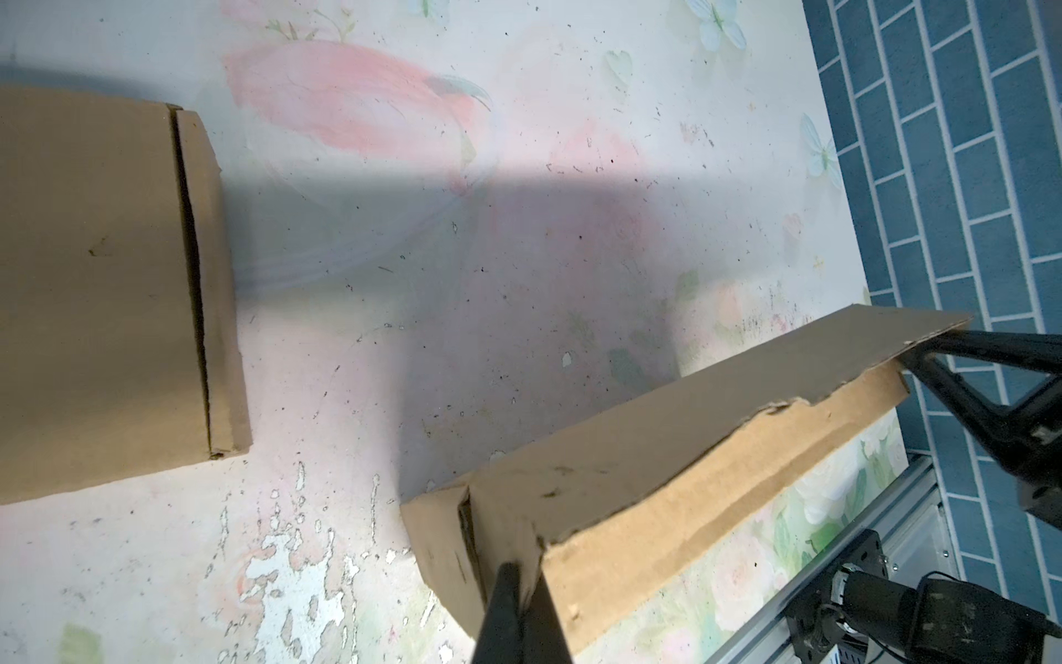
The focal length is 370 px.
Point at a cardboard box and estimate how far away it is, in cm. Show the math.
Pixel: (123, 397)
Opposite edges: (125, 99), (125, 477)
Apparent size = 477 - 99 = 378 px
True size ≈ 16.2 cm
Distance = focal length · true size / apparent size = 370 · 16.2 / 378 = 15.9 cm
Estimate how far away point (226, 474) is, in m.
0.221
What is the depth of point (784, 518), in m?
0.433
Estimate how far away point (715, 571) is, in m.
0.381
